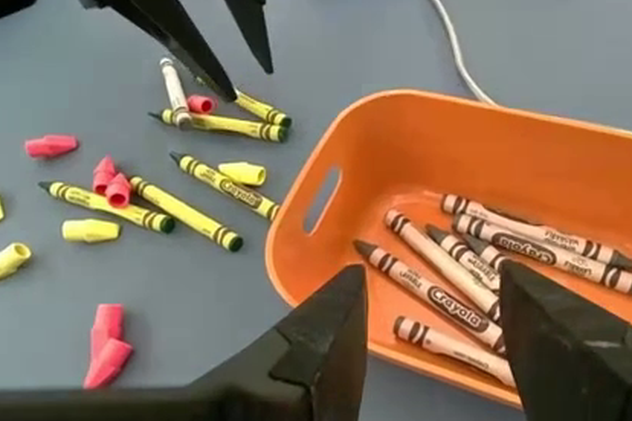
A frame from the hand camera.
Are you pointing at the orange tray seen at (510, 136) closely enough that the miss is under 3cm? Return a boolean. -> false
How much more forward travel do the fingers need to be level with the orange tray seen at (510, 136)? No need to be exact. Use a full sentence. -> Along the gripper's pointing direction, the orange tray seen at (510, 136) lies ahead of the fingertips by 11cm.
